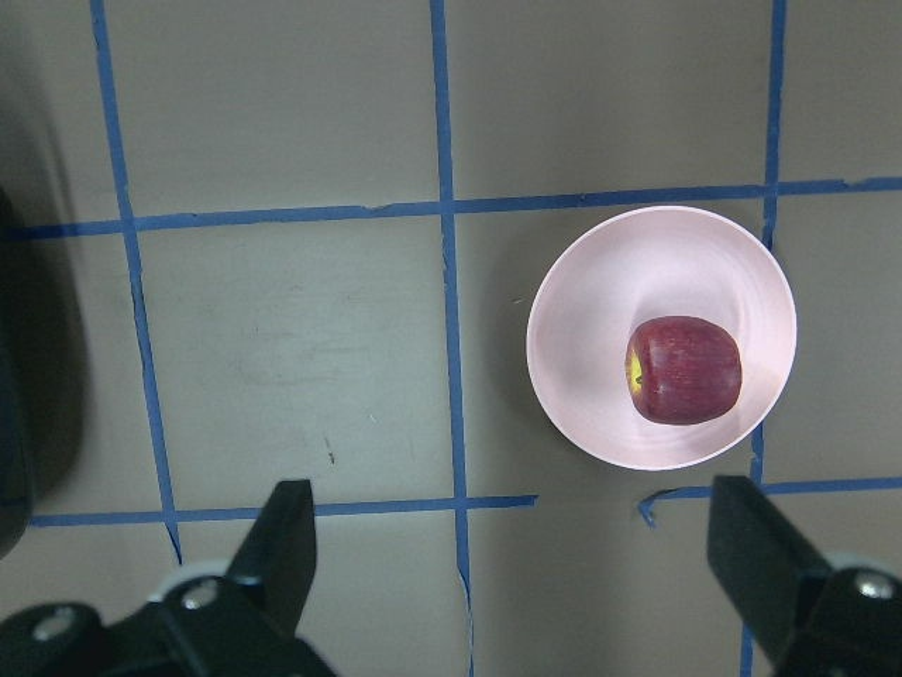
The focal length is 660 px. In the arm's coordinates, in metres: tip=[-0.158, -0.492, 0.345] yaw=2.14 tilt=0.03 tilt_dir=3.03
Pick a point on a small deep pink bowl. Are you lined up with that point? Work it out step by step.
Small deep pink bowl: pixel (653, 261)
Going straight down, the gripper lands at: (480, 302)
Offset right in the image ≈ 0.129 m
Offset up in the image ≈ 0.030 m
Image right, in the arm's axes = (cos(yaw), sin(yaw)) = (cos(2.14), sin(2.14)) = (-0.539, 0.842)
Image up, in the arm's axes = (-sin(yaw), cos(yaw)) = (-0.842, -0.539)
Move = offset right * image right + offset up * image up = 0.129 * (-0.539, 0.842) + 0.030 * (-0.842, -0.539) = (-0.095, 0.092) m
Goal = tip + move = (-0.158, -0.492) + (-0.095, 0.092) = (-0.253, -0.400) m
Distance to move = sqrt((-0.095)^2 + 0.092^2) = 0.132 m
Lined up (within 0.02 m)? 0.132 >= 0.02, so no
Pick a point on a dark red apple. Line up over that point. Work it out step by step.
Dark red apple: pixel (684, 367)
Going straight down, the gripper lands at: (480, 302)
Offset right in the image ≈ 0.131 m
Offset up in the image ≈ -0.034 m
Image right, in the arm's axes = (cos(yaw), sin(yaw)) = (cos(2.14), sin(2.14)) = (-0.539, 0.842)
Image up, in the arm's axes = (-sin(yaw), cos(yaw)) = (-0.842, -0.539)
Move = offset right * image right + offset up * image up = 0.131 * (-0.539, 0.842) + (-0.034) * (-0.842, -0.539) = (-0.042, 0.129) m
Goal = tip + move = (-0.158, -0.492) + (-0.042, 0.129) = (-0.200, -0.363) m
Distance to move = sqrt((-0.042)^2 + 0.129^2) = 0.136 m
Lined up before moving (within 0.02 m)? 0.136 >= 0.02, so no
